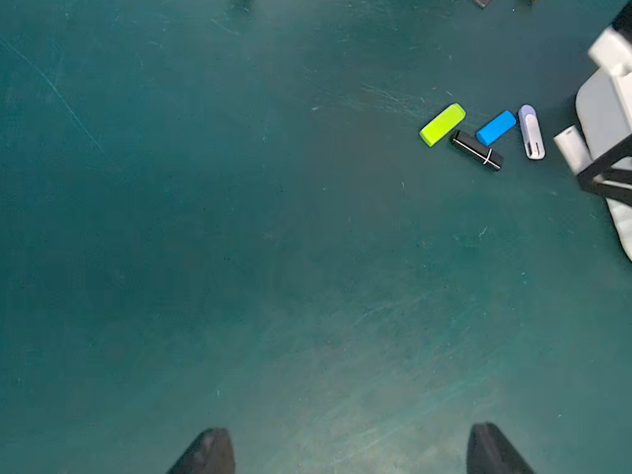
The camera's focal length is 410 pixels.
[INFO] fingertip-to-blue flash drive near column 503, row 124 distance: 36.8cm
